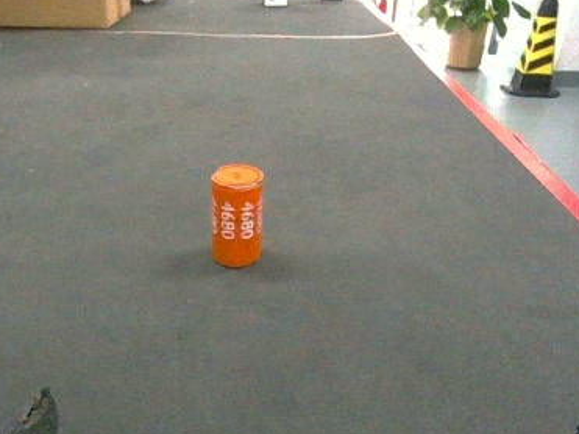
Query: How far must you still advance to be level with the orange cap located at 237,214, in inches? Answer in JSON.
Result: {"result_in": 15.9}
